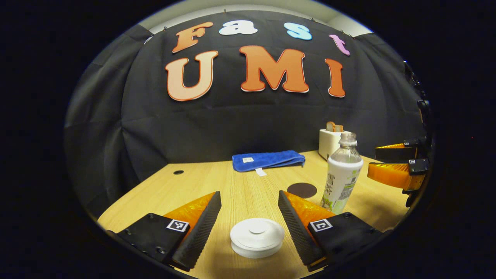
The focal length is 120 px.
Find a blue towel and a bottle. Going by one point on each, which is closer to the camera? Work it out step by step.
Blue towel: at (250, 161), depth: about 62.0 cm
Bottle: at (345, 162), depth: about 15.2 cm
Comparison: 15.2 < 62.0
Closer: bottle
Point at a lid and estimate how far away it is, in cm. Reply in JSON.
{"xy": [257, 233], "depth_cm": 14.3}
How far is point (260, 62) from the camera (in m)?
0.507
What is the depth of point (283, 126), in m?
0.632
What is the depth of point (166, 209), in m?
0.256
